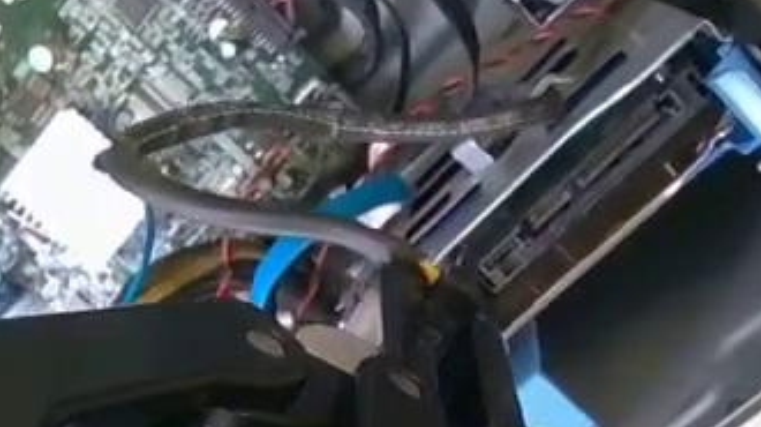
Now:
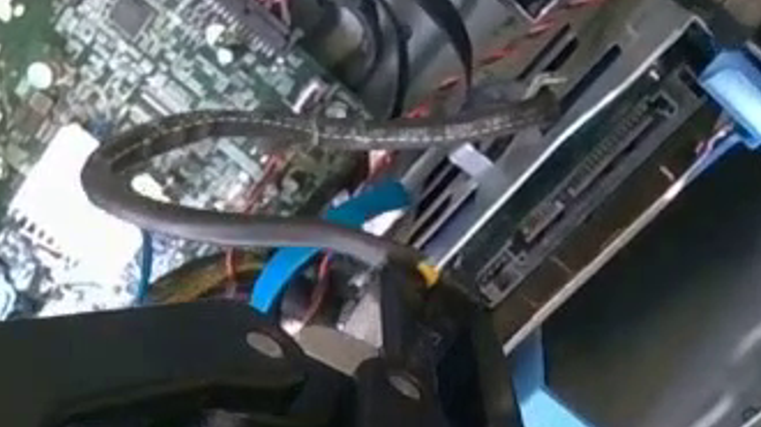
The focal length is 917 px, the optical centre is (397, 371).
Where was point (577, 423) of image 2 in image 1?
[571, 409]
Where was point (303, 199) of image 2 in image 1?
[295, 195]
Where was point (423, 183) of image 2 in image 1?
[420, 179]
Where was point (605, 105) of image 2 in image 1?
[613, 102]
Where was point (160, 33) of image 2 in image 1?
[163, 25]
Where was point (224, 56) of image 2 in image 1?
[227, 50]
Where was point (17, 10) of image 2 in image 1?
out of view
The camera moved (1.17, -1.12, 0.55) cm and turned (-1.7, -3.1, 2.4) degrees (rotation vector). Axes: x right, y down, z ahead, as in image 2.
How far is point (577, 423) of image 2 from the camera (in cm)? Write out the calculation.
In image 1: (571, 409)
Lens distortion: small
With the camera's turn undone = (571, 409) rotated by (1.7, 3.1, -2.4) degrees = (624, 374)
Disparity in y = 374 - 423 = -49 px
Pixels from centre = 374 - 371 = 3 px
Depth = (focal length * move down - pixels from centre * move ahead) / disparity = (917 * (-1.12) - 3 * 0.55) / (-49) = (-1027.04 - 1.65) / (-49) = -1028.69 / (-49) = 21.0 cm
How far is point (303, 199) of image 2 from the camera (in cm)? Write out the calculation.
In image 1: (295, 195)
Lens distortion: small
With the camera's turn undone = (295, 195) rotated by (1.7, 3.1, -2.4) degrees = (337, 171)
Disparity in x = 337 - 303 = 34 px
Pixels from centre = 337 - 397 = -60 px
Depth = (focal length * move right - pixels from centre * move ahead) / disparity = (917 * 1.17 - (-60) * 0.55) / 34 = (1072.89 - (-33)) / 34 = 1105.89 / 34 = 32.5 cm
